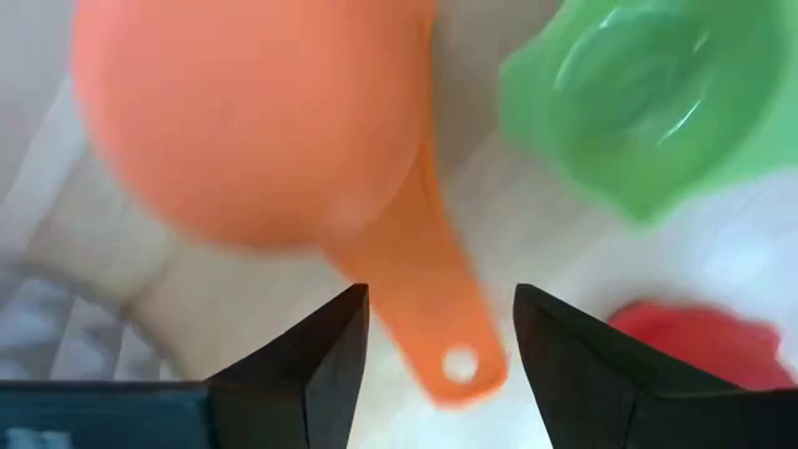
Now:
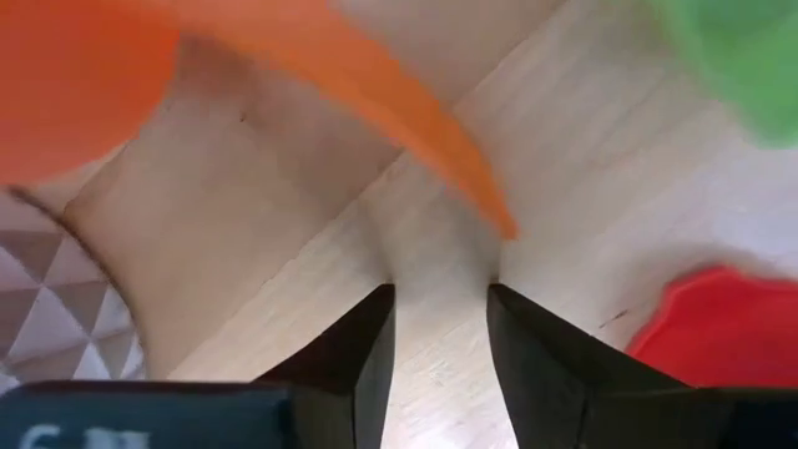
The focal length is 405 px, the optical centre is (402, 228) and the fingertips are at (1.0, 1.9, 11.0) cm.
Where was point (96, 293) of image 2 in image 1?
[156, 363]
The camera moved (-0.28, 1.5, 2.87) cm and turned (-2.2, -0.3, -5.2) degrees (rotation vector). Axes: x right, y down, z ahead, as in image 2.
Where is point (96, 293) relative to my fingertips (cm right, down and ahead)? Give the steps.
Match in image 1: (156, 363)
Lens distortion: small
With the camera's turn undone = (156, 363) rotated by (2.2, 0.3, 5.2) degrees = (151, 323)
Disparity in x = 151 − 96 = 55 px
Pixels from centre = 151 − 402 = -251 px
Depth = (focal length × move right − pixels from centre × move ahead) ÷ disparity = (405 × (-0.28) − (-251) × 2.87) ÷ 55 = (-113.4 − (-720.37)) ÷ 55 = 606.97 ÷ 55 = 11.0 cm
Right of the camera = (x − centre x) × depth ÷ focal length = (96 − 402) × 11.0 ÷ 405 = -8.3 cm
Down from the camera = (y − centre y) × depth ÷ focal length = (293 − 228) × 11.0 ÷ 405 = 1.8 cm
From the fingertips = (right, down, depth) − fingertips = (-8.3, 1.8, 11.0) − (1.0, 1.9, 11.0) = (-9.3, -0.1, 0.0) cm
Would closing now pinch that exact spot? no
